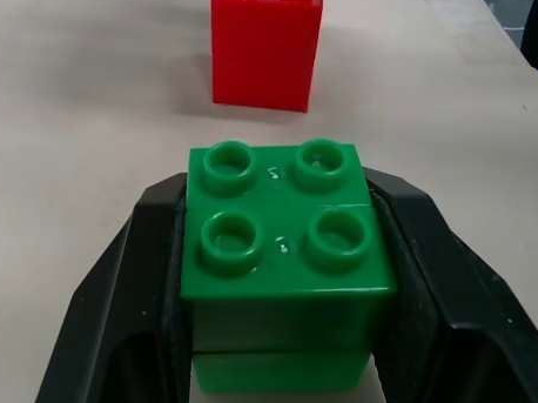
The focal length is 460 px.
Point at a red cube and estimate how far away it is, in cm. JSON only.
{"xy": [267, 29], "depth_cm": 13.2}
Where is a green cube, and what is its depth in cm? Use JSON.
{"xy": [284, 244], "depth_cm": 7.2}
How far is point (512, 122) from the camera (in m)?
0.148
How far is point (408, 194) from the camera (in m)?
0.078
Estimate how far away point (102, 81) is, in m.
0.158
